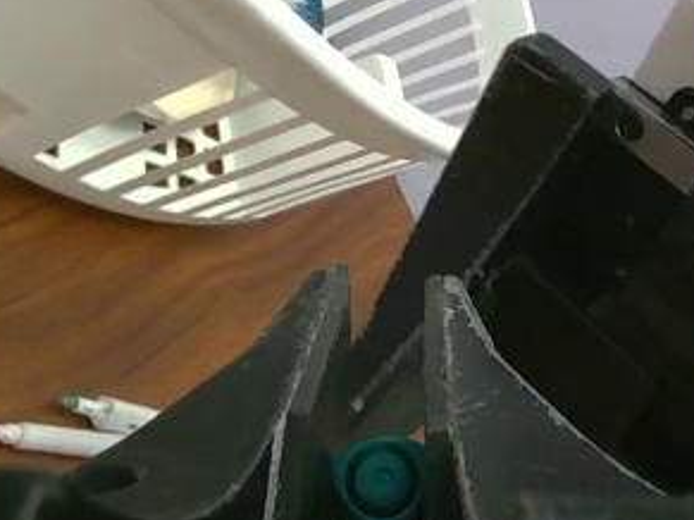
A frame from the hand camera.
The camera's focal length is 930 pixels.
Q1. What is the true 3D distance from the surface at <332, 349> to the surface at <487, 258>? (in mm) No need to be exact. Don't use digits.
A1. seventy-five millimetres

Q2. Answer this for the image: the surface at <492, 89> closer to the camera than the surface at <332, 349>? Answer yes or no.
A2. no

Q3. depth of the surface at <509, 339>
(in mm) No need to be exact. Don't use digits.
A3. one hundred ninety-six millimetres

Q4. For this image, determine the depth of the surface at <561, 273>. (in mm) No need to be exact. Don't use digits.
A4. one hundred eighty-nine millimetres

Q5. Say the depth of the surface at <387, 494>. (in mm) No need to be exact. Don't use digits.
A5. one hundred twenty-one millimetres

